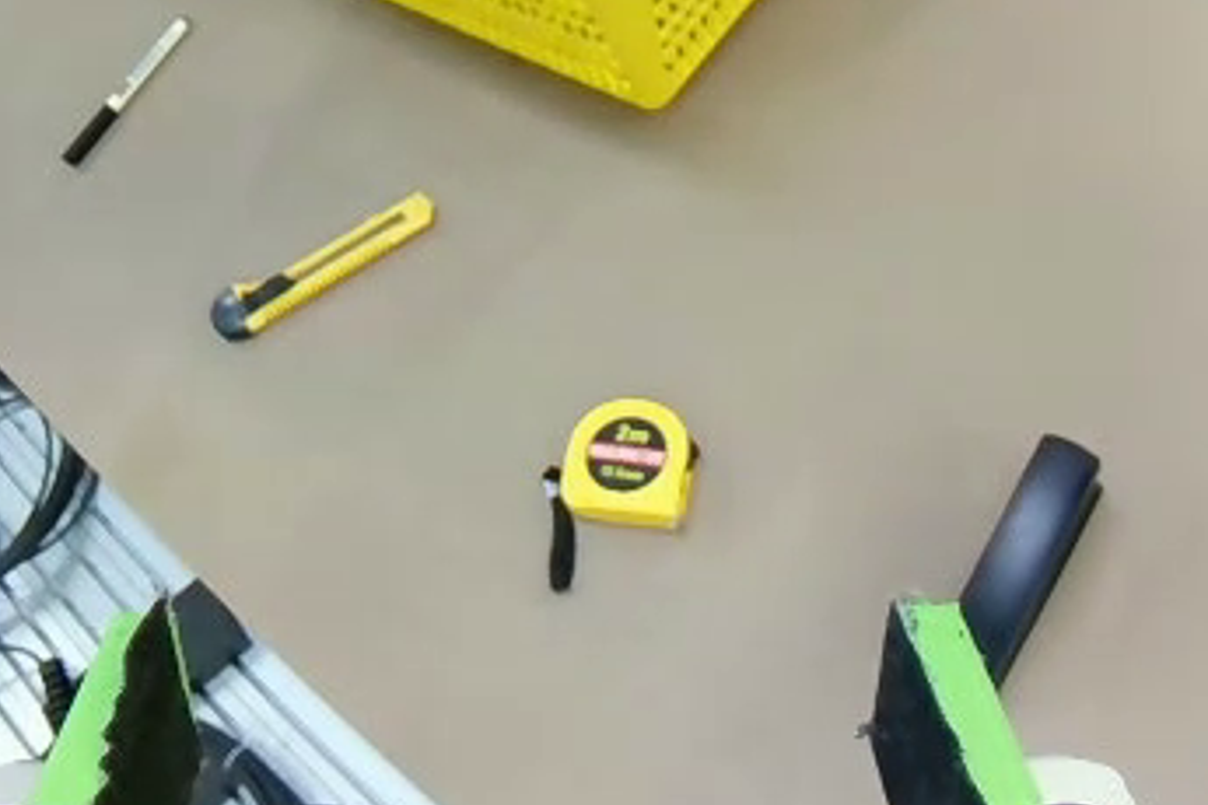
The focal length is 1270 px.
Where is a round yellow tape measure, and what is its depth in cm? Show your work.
Pixel: (632, 453)
Opposite edges: (554, 513), (689, 438)
Apparent size = sqrt((689 - 554)^2 + (513 - 438)^2) = 154 px
True size: about 7.4 cm
Depth = focal length * true size / apparent size = 1270 * 7.4 / 154 = 61.0 cm
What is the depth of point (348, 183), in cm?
76.6
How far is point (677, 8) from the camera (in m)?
0.665
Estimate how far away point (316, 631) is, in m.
0.605
